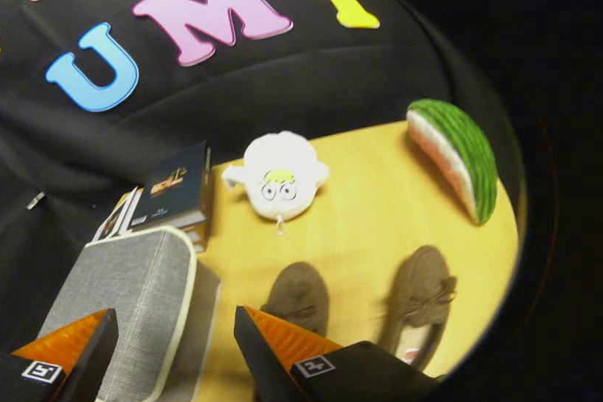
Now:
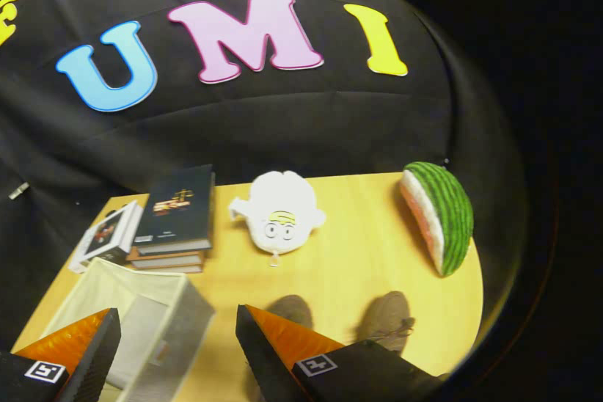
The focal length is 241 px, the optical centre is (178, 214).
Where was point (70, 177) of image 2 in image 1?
[81, 180]
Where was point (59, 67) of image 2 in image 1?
[48, 77]
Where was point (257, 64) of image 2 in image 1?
[229, 38]
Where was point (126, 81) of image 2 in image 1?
[111, 78]
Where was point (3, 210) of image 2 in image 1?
[22, 221]
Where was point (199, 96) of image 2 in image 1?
[183, 79]
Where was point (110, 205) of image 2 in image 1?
[121, 201]
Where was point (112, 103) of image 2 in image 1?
[104, 102]
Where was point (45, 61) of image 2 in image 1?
[34, 74]
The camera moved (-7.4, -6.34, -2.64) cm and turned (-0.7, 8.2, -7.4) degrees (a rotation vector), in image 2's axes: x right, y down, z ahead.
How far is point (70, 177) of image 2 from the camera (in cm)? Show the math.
In image 1: (81, 180)
Lens distortion: too large to triangulate
Estimated depth ≈ 95.0 cm
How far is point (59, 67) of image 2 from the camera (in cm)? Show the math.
In image 1: (48, 77)
Lens distortion: too large to triangulate
Estimated depth ≈ 57.4 cm
